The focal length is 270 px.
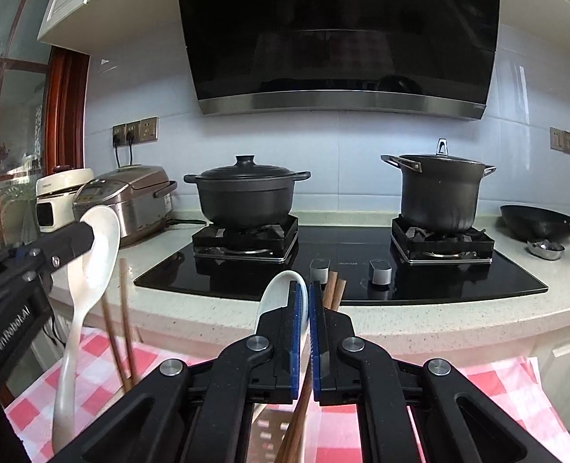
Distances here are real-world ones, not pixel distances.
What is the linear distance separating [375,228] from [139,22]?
1.275m

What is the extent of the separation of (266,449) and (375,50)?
82.0 centimetres

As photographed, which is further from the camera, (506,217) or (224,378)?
(506,217)

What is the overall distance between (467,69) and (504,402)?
804 mm

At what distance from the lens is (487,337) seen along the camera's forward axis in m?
0.296

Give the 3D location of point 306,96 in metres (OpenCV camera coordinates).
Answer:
(0.058, -0.388, 0.720)

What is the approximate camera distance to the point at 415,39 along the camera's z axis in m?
0.536

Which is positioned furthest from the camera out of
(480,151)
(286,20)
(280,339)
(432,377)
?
(480,151)

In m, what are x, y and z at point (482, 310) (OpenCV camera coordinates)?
(0.299, 0.125, 0.330)

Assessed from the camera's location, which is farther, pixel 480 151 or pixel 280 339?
pixel 480 151

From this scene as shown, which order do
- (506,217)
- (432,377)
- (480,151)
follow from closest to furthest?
(432,377)
(506,217)
(480,151)

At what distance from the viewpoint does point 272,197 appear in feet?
1.887

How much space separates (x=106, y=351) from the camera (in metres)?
0.396

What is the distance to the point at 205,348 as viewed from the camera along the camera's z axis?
1.286 ft

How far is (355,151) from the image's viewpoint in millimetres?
834

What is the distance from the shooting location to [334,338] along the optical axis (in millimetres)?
88

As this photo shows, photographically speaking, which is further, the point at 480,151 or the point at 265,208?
the point at 480,151

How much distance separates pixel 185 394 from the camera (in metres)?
0.065

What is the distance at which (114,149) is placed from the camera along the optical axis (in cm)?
98.3

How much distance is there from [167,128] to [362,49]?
73.0 cm

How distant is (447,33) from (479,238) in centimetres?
55.0

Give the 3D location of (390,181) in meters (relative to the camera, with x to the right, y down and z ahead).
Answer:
(0.343, -0.163, 0.839)

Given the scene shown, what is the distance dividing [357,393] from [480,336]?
0.360 m
